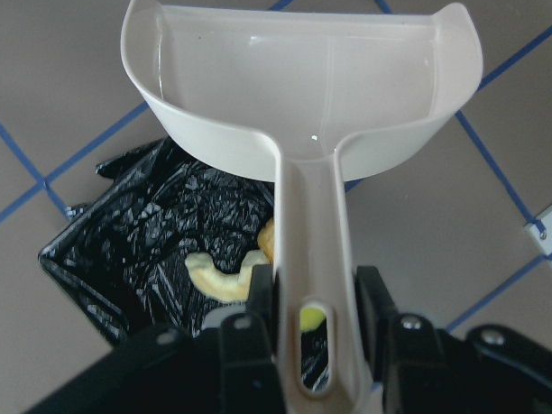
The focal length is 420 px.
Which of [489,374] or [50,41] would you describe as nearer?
[489,374]

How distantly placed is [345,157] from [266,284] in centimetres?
7.5

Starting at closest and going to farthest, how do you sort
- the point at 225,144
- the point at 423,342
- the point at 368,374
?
the point at 423,342 → the point at 368,374 → the point at 225,144

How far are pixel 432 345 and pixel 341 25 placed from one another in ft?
0.721

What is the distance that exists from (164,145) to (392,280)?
0.334 m

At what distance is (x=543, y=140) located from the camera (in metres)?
0.557

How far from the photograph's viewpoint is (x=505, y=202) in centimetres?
55.8

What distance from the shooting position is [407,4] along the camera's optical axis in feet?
1.804

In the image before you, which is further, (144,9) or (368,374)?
(144,9)

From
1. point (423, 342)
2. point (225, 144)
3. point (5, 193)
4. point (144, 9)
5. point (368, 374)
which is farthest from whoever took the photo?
point (5, 193)

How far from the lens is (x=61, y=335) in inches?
21.05

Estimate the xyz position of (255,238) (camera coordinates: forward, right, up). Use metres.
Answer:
(0.506, -0.025, -0.038)

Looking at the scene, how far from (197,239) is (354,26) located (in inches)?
12.63

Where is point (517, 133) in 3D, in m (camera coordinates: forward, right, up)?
(0.557, 0.326, 0.100)

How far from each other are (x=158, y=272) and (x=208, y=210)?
0.314 feet

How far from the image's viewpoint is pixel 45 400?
8.2cm

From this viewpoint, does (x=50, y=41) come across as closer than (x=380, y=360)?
No

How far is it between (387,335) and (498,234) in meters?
0.525

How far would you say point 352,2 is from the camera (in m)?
0.546

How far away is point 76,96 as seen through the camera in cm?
53.4

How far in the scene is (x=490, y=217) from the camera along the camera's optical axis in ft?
1.826

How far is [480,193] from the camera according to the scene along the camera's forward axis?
1.827ft

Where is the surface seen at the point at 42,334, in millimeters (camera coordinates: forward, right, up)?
(531, -294, -161)
